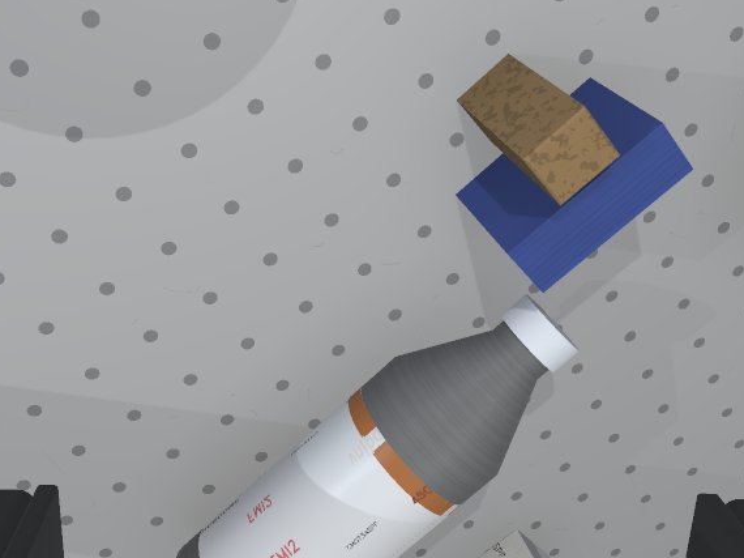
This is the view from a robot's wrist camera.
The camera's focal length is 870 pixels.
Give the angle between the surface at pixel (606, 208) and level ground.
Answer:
0 degrees
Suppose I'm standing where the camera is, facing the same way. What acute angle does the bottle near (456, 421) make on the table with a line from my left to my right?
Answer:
41 degrees
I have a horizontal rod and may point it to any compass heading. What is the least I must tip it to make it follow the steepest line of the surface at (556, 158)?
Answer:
0 degrees
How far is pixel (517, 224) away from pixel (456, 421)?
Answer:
0.08 meters
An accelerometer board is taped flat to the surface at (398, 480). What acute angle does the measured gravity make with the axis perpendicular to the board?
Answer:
32 degrees
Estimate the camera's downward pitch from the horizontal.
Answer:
53 degrees
